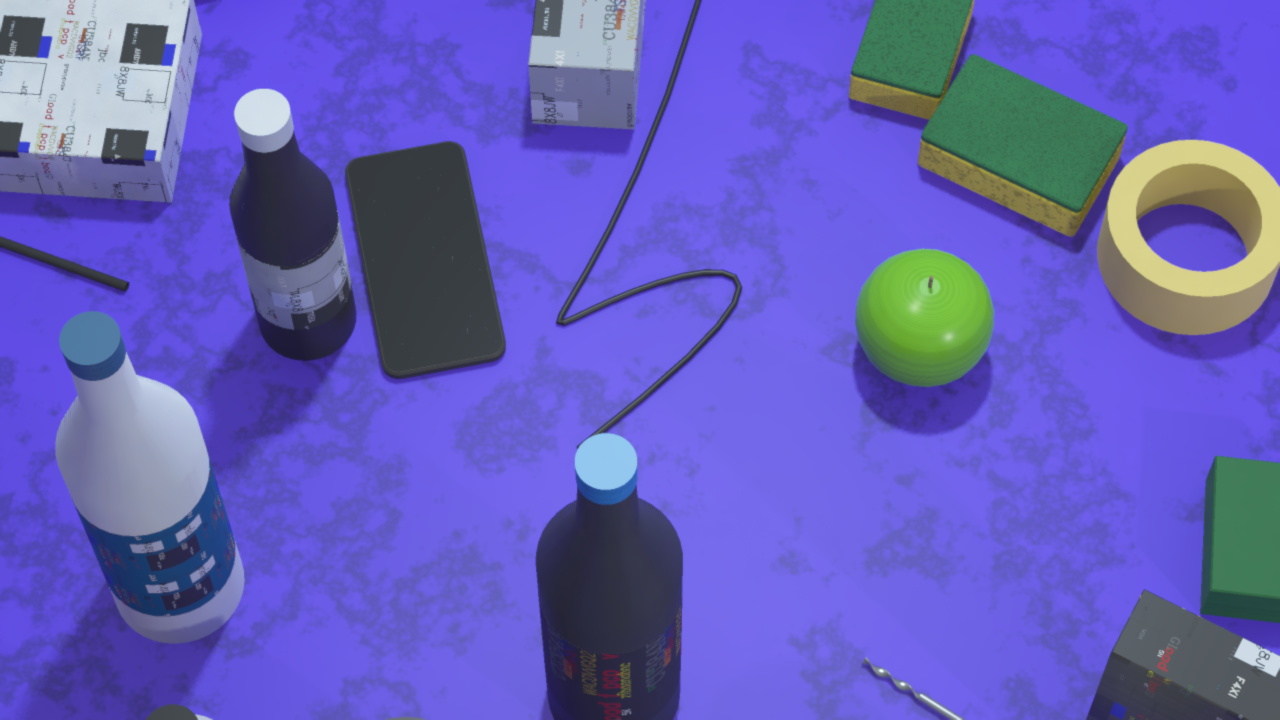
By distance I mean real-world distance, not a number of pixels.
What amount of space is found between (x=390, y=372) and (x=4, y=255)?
258 millimetres

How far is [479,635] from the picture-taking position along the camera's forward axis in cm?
166.5

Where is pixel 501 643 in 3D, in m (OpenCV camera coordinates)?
(-0.080, 0.163, 1.663)

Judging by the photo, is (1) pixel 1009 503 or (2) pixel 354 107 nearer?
(1) pixel 1009 503

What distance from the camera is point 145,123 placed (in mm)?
1771

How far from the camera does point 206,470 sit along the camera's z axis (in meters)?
1.54

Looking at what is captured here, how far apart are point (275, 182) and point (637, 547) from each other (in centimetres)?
31.7

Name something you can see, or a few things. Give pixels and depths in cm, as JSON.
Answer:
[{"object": "bottle", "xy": [610, 595], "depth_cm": 145.3}]

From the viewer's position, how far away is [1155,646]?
1.46 meters

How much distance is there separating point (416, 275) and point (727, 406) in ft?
0.68

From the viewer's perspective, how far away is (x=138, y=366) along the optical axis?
5.736 feet

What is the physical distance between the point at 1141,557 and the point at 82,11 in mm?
735

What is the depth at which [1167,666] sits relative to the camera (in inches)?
57.24

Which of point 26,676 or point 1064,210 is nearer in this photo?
point 26,676

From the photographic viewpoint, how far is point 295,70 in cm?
184.8

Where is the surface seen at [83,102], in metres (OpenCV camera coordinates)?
(-0.343, -0.159, 1.778)

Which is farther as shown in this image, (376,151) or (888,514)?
(376,151)

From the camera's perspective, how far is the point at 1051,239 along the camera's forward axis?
5.863ft
